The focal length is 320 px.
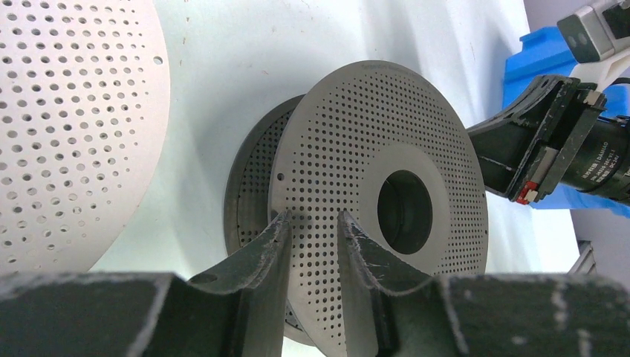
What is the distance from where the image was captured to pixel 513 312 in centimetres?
3.2

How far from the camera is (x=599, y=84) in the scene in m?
0.233

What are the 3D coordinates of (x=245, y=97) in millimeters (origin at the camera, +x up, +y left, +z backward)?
(56, 50, -220)

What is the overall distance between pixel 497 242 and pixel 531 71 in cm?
24.4

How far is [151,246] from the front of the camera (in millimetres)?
175

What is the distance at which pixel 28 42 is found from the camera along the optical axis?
103 mm

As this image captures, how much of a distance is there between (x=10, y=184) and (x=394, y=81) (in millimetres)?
197

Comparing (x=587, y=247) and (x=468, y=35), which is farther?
(x=587, y=247)

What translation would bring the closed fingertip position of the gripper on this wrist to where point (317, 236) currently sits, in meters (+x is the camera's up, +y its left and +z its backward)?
(-0.011, -0.002, -0.015)

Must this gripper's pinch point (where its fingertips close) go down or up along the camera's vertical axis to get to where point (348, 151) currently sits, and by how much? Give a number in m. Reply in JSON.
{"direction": "up", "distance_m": 0.035}

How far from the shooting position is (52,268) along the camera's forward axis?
99mm

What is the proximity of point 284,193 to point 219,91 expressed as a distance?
9.8 cm

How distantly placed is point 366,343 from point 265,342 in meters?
0.025

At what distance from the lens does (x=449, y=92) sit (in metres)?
0.383

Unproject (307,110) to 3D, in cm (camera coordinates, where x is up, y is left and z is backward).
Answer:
(3.6, 0.5, -16.8)

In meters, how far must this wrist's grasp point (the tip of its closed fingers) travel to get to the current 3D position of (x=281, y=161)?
0.033

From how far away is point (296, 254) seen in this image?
0.154m

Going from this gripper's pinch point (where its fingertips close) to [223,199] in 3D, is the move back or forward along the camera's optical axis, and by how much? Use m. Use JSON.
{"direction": "forward", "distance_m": 0.054}

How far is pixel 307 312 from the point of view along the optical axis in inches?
6.05

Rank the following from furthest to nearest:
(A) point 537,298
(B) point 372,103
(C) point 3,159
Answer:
(B) point 372,103 > (C) point 3,159 > (A) point 537,298

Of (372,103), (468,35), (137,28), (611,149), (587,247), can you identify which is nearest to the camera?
(137,28)

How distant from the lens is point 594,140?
0.780 feet

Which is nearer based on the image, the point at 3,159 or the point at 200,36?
the point at 3,159

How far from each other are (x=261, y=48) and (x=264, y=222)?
4.96 inches

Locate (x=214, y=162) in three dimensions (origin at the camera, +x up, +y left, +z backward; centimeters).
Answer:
(1.0, 6.5, -20.2)

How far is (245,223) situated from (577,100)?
0.824 ft

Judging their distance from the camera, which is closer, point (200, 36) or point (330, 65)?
point (200, 36)
